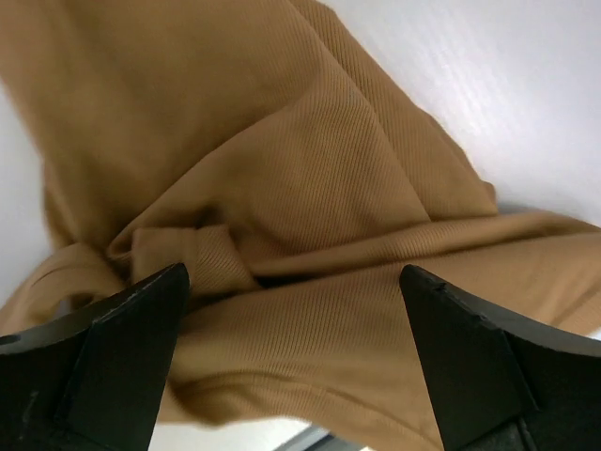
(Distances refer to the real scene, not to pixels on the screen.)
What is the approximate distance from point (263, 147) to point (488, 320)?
0.097 meters

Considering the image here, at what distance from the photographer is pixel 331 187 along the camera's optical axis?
0.499 ft

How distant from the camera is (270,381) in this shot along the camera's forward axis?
0.177m

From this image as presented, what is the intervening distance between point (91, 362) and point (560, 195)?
0.214 meters

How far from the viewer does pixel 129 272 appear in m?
0.151

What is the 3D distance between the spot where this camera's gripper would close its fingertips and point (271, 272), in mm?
15

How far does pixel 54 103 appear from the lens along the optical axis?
0.145 metres

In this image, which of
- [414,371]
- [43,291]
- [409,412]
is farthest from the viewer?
[409,412]

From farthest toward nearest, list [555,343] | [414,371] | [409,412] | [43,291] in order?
[409,412]
[414,371]
[43,291]
[555,343]

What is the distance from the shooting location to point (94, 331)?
8.3 centimetres

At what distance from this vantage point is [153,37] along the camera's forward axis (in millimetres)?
143

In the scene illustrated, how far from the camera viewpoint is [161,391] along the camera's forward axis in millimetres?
124

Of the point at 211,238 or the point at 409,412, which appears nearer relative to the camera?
the point at 211,238

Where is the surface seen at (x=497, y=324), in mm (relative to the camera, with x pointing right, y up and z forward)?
(47, -23, 87)

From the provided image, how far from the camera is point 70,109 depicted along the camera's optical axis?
0.147 metres

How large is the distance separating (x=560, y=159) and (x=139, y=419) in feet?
0.694

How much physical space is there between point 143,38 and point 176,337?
0.117 m

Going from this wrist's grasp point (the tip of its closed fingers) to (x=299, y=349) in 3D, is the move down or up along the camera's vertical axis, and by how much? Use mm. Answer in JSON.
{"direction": "down", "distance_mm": 30}

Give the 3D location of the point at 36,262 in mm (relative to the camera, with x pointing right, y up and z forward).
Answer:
(-129, -16, 175)

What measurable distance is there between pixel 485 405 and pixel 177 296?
106 mm

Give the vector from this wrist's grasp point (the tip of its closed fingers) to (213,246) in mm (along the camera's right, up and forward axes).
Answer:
(-35, 12, 2)

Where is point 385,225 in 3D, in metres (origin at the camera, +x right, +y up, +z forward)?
(0.036, 0.001, 0.157)

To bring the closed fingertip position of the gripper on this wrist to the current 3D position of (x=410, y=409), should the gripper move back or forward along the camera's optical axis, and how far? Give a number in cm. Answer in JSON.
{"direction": "forward", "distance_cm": 2.9}

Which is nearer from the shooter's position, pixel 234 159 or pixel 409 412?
pixel 234 159

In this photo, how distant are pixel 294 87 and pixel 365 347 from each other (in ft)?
0.353

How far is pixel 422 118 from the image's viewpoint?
0.150m

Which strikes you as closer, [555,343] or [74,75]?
[555,343]
